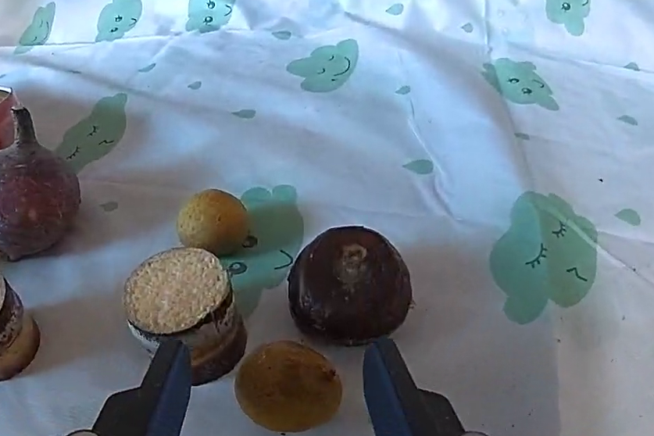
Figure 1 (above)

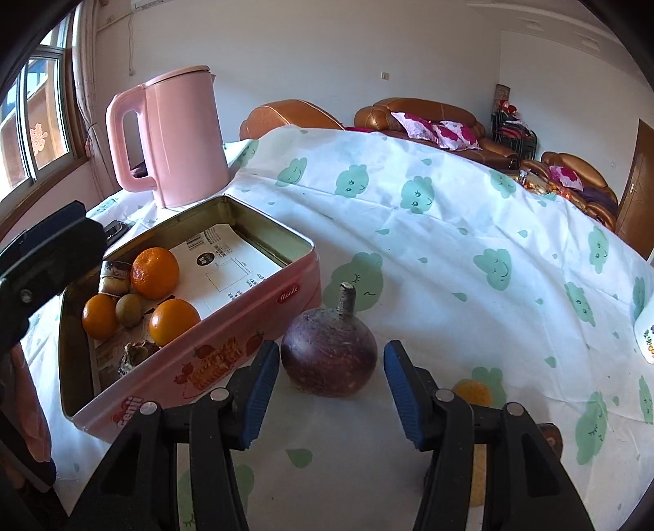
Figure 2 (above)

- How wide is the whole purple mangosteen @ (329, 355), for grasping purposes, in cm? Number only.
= 4.6
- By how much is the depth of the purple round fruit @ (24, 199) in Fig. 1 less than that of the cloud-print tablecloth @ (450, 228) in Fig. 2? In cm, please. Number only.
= 8.9
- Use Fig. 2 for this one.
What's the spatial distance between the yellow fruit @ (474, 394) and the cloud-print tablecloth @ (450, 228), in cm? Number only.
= 20.3
